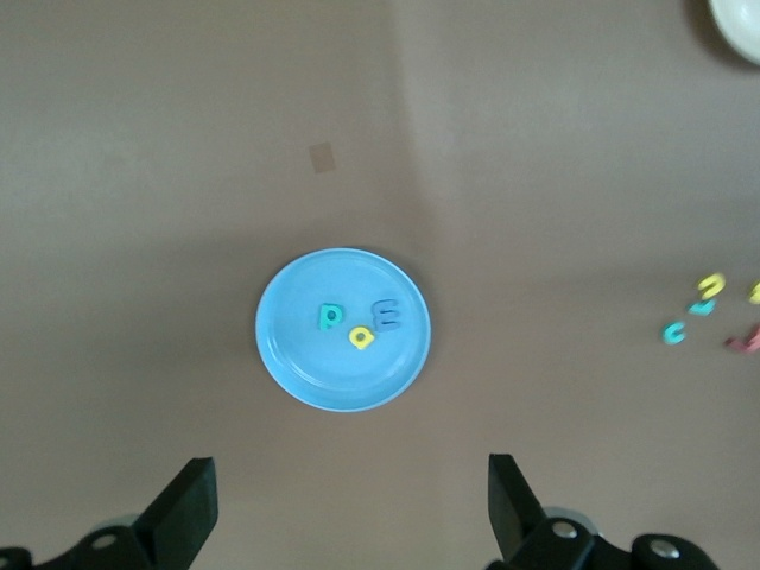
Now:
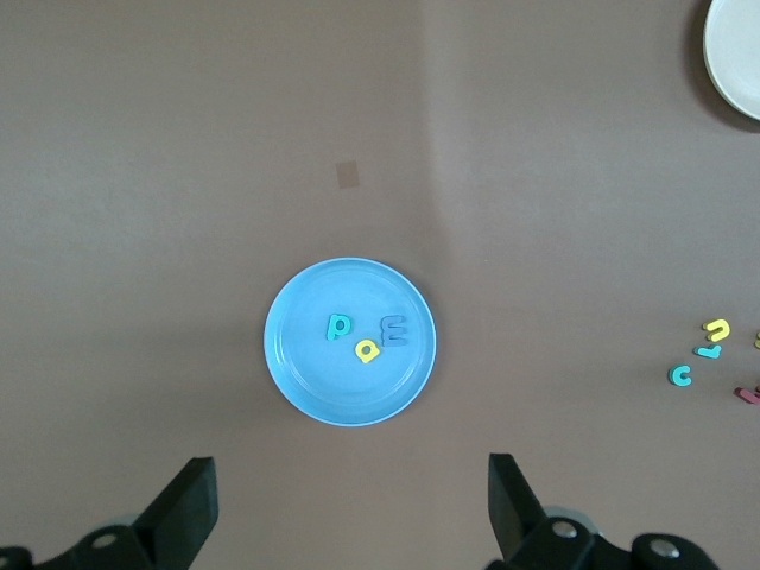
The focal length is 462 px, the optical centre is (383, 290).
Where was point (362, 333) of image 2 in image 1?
[355, 320]
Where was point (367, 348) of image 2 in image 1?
[361, 335]
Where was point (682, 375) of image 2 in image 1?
[675, 332]
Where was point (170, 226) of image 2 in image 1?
[142, 228]
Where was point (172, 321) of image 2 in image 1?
[160, 324]
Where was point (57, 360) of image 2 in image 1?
[51, 372]
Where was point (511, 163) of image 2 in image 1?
[496, 130]
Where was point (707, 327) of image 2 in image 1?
[700, 283]
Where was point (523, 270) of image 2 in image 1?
[513, 242]
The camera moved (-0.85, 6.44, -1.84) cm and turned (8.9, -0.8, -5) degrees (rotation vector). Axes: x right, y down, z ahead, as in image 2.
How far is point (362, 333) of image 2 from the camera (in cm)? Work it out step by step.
In image 1: (355, 320)
Lens distortion: small
Corrected for the turn = (355, 320) rotated by (-8.9, 0.8, 5) degrees = (355, 391)
Parallax in y = 391 - 333 = 58 px
Pixels from centre = 391 - 290 = 101 px
Depth = (focal length × move down - pixels from centre × move ahead) / parallax = (462 × 6.44 - 101 × (-1.84)) / 58 = (2975.28 - (-185.84)) / 58 = 3161.12 / 58 = 54.5 cm
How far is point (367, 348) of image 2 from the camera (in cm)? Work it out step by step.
In image 1: (361, 335)
Lens distortion: small
Corrected for the turn = (361, 335) rotated by (-8.9, 0.8, 5) degrees = (360, 407)
Parallax in y = 407 - 348 = 59 px
Pixels from centre = 407 - 290 = 117 px
Depth = (focal length × move down - pixels from centre × move ahead) / parallax = (462 × 6.44 - 117 × (-1.84)) / 59 = (2975.28 - (-215.28)) / 59 = 3190.56 / 59 = 54.1 cm
